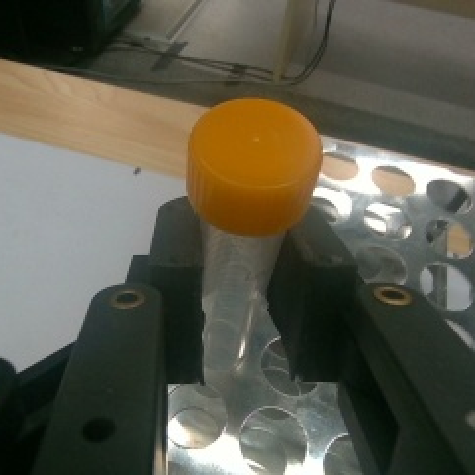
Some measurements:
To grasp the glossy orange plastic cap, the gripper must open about 1.8cm.
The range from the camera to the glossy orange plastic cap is 6.2cm.
